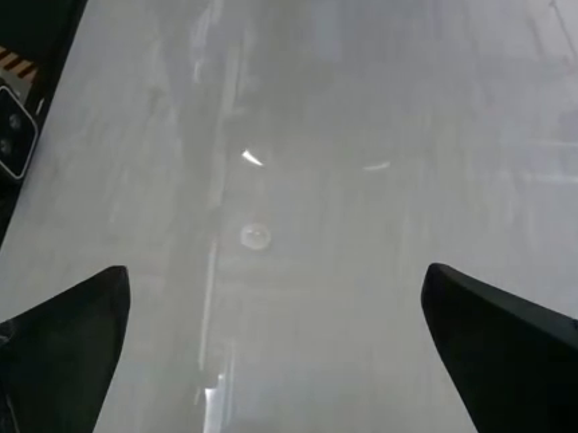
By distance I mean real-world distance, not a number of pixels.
Euclidean distance the spot at (101, 416) to the spot at (555, 79): 371 millimeters.
depth to the spot at (555, 79): 338 millimeters.
estimated 3D distance, the spot at (487, 414) to the spot at (301, 99): 252 millimeters.
